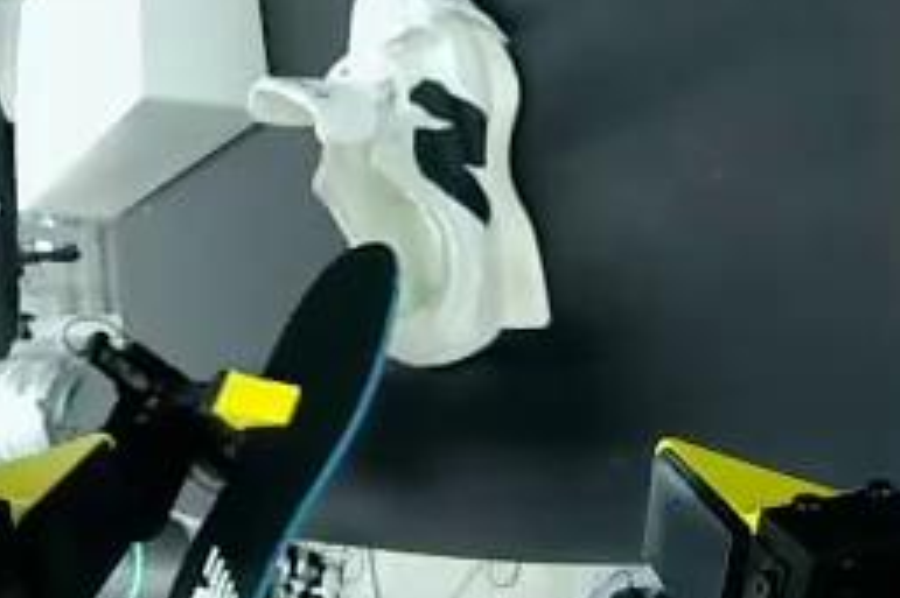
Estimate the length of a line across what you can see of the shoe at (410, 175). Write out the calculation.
Physical size ≈ 13.6 cm
Edge pixels: (333, 220), (512, 117)
Size in the image = √((512 − 333)² + (220 − 117)²) = 207 px
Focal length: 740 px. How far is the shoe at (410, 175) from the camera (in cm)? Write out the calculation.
Distance from the camera = focal length × physical size / size in the image = 740 × 13.6 / 207 = 48.6 cm
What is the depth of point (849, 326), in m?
0.330
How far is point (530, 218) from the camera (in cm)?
48.3
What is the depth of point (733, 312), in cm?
38.0
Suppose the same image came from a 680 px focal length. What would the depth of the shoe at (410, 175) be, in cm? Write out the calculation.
Distance from the camera = focal length × physical size / size in the image = 680 × 13.6 / 207 = 44.7 cm
